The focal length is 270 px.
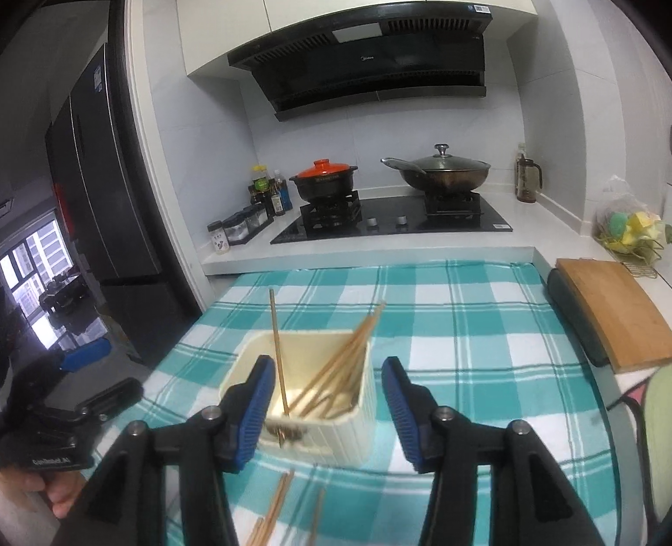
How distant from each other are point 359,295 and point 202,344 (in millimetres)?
375

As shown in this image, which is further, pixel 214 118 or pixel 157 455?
pixel 214 118

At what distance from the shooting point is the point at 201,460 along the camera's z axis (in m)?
0.056

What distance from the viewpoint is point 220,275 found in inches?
34.43

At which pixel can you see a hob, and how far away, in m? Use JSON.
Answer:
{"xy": [393, 220], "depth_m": 0.830}

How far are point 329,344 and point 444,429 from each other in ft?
0.854

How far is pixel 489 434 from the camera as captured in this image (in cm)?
6.8

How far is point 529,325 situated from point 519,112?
96.7cm

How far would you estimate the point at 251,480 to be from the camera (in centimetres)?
25.8

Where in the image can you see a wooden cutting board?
[615,311]

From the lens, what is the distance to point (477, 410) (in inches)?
11.55

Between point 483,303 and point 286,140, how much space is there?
42.34 inches

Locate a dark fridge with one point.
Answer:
[97, 185]

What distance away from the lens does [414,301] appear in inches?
21.23

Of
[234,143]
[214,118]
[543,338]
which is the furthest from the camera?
[234,143]

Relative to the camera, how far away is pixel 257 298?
2.203 ft

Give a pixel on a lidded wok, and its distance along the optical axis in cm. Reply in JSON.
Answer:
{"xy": [441, 172], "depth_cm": 68.1}

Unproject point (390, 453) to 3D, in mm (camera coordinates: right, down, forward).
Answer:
(71, 222, 273)

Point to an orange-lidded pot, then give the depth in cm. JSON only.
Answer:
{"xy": [325, 182], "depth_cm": 85.5}

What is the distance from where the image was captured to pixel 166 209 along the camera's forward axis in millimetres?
700

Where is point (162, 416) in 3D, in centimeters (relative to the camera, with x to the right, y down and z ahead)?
(-31.5, 25.6, 36.0)
